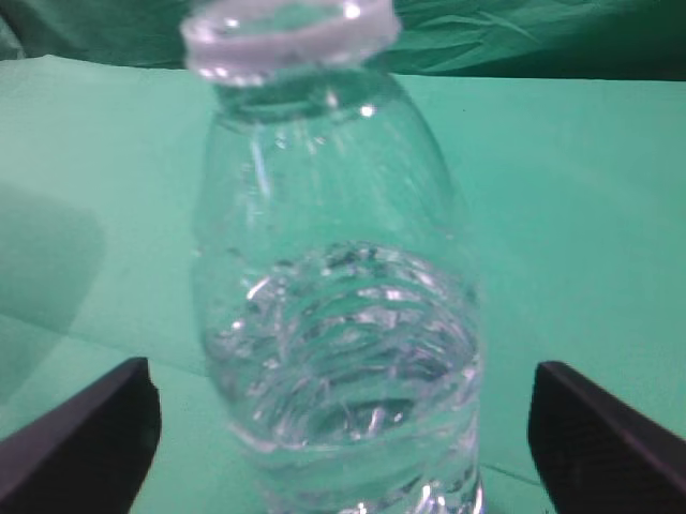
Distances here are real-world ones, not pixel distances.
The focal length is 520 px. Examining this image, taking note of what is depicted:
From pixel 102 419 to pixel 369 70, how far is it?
454 millimetres

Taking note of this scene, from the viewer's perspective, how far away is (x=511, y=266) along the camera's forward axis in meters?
0.26

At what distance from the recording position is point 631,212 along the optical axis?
10.96 inches

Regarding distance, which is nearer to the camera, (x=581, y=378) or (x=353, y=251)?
(x=581, y=378)

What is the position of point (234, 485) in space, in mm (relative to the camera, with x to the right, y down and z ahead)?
(-41, 92, 196)

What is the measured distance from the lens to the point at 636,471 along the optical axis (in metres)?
0.08

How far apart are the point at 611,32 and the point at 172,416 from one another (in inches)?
16.05

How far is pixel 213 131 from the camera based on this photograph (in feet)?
1.44

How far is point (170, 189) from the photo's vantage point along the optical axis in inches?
14.64

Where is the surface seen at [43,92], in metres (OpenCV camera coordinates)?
(-0.337, -0.163, 0.593)

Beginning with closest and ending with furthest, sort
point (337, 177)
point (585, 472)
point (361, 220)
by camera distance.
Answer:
point (585, 472) → point (361, 220) → point (337, 177)

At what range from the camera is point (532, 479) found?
18.0 centimetres

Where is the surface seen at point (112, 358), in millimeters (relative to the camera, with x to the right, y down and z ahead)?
(-111, 57, 251)

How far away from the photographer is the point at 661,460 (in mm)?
77

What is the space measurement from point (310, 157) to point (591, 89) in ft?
0.71

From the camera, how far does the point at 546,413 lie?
0.371ft

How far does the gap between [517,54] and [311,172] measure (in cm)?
21.8

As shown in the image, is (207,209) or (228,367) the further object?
(207,209)

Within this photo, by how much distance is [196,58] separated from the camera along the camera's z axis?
569 millimetres

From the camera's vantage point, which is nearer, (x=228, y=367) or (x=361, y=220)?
(x=228, y=367)

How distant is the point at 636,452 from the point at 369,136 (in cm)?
33.0

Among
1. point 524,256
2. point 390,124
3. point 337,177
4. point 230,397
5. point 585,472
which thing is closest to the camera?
point 585,472

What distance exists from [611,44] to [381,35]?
0.20 meters
